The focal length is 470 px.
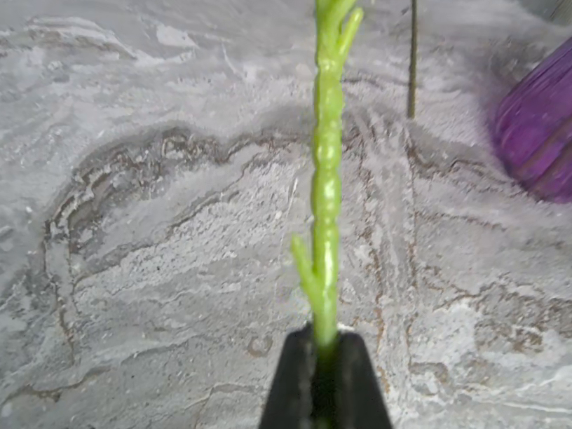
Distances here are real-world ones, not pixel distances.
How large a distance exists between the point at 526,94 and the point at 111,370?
327 mm

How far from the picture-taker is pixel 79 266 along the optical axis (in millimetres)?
296

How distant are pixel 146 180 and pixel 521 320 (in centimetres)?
26.8

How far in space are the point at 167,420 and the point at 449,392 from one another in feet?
0.529

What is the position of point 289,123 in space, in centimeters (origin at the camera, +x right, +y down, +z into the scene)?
(0.4, -6.8, 36.2)

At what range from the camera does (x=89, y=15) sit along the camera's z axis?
1.220ft

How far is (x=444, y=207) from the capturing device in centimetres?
35.4

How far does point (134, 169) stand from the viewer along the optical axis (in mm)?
325

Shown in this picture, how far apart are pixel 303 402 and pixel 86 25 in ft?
1.206

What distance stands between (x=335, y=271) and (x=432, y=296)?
0.248 metres

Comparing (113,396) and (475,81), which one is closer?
(113,396)

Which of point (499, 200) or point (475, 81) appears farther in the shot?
point (475, 81)

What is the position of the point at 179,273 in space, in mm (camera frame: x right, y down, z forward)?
(-63, 29, 303)

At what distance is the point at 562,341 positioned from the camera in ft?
1.067

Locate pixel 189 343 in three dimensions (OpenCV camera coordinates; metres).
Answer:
(-0.052, 0.064, 0.288)

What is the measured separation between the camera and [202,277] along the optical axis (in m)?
0.304

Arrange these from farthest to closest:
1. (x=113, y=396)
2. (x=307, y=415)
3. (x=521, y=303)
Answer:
(x=521, y=303) → (x=113, y=396) → (x=307, y=415)

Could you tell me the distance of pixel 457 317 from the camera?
320 millimetres

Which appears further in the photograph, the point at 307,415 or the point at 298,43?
the point at 298,43

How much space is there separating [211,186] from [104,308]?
9.1 cm

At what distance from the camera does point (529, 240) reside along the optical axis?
35.5cm

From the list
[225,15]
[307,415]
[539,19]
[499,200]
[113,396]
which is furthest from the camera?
[539,19]

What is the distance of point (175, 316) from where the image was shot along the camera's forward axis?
0.961ft
